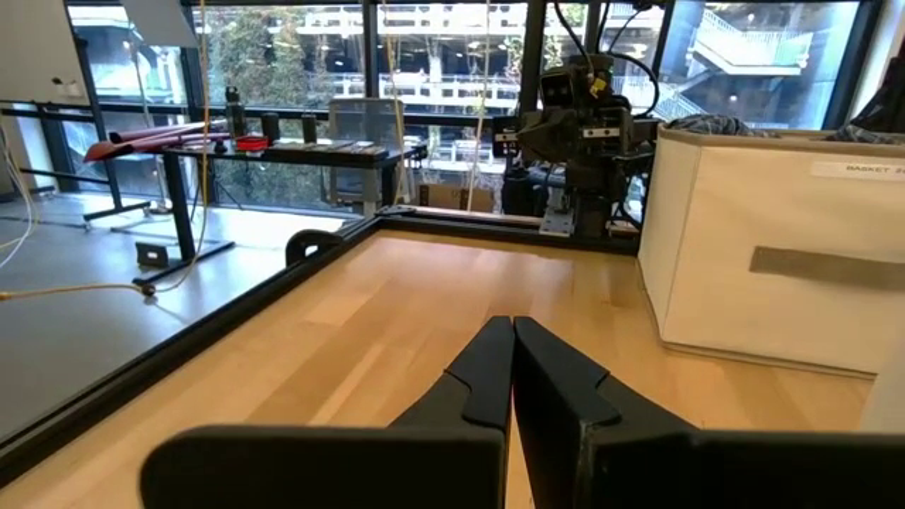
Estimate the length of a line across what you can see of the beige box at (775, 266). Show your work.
True span ≈ 21.6 cm
Endpoints: (764, 358), (792, 132)
Span in pixels = √((792 − 764)² + (358 − 132)²) = 228 px
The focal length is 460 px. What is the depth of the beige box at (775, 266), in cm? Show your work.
Depth = focal length × true span / span in pixels = 460 × 21.6 / 228 = 43.6 cm
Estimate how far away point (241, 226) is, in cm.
380.5
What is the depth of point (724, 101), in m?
3.125
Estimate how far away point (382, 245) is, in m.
0.756
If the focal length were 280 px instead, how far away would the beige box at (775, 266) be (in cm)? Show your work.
Depth = focal length × true span / span in pixels = 280 × 21.6 / 228 = 26.5 cm
